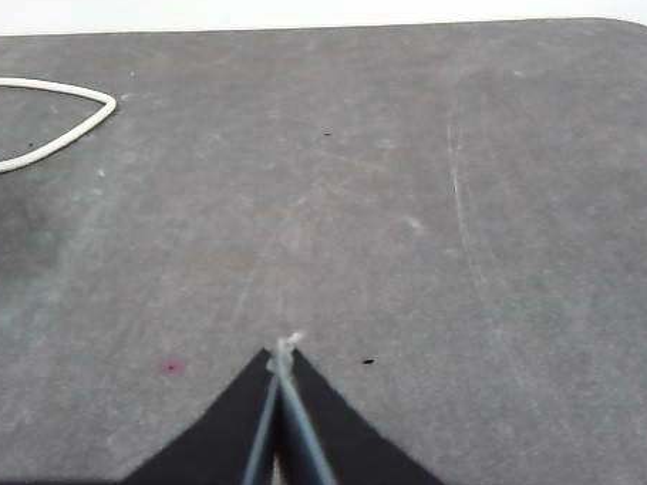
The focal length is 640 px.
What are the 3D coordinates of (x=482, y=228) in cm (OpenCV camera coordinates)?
(9.4, -0.8, 38.4)

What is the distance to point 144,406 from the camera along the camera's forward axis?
268mm

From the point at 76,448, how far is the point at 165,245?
14.0 centimetres

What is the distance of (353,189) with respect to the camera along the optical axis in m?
0.42

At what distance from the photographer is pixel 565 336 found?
0.31 meters

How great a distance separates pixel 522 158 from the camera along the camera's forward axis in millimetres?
457

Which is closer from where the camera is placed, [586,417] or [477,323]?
[586,417]

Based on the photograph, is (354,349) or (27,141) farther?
(27,141)

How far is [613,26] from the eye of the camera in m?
0.71

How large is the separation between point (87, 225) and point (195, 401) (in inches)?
6.29

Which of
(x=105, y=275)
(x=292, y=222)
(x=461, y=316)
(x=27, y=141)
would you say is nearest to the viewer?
(x=461, y=316)

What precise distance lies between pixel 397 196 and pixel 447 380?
0.511ft

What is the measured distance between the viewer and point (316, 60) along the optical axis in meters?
0.62

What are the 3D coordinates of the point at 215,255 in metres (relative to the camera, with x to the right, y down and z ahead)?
(-0.061, 0.007, 0.358)

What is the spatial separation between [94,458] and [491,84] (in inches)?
18.11

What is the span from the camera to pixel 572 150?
1.535 feet

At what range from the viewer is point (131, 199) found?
0.41 m

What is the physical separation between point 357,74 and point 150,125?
0.665ft

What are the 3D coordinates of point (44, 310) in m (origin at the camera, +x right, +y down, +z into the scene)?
(-0.140, 0.034, 0.316)

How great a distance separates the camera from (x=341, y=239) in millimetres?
374

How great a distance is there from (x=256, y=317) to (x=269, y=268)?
0.04 metres

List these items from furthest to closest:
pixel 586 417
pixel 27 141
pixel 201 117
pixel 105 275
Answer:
pixel 201 117
pixel 27 141
pixel 105 275
pixel 586 417

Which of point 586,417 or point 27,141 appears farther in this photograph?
point 27,141
